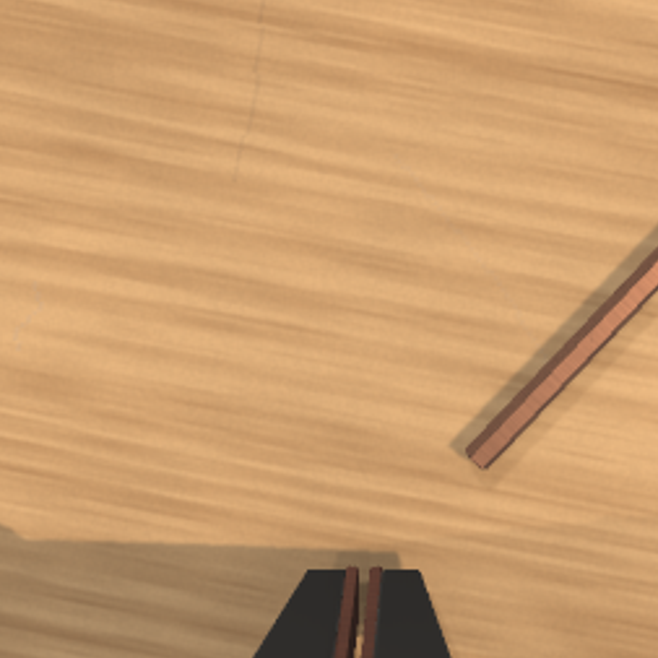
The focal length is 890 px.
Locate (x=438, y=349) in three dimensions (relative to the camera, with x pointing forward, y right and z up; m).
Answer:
(0.132, 0.016, -0.003)

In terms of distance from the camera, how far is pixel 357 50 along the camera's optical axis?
0.127 metres

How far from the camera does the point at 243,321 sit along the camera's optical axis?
0.135 metres

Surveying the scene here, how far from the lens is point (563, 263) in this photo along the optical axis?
0.127 m

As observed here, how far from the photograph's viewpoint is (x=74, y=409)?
14.1cm

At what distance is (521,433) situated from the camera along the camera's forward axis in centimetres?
13.0

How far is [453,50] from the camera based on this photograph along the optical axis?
125 mm

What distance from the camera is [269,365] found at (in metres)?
0.136

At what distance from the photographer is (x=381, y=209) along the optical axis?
0.130 meters

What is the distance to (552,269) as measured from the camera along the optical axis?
0.419ft
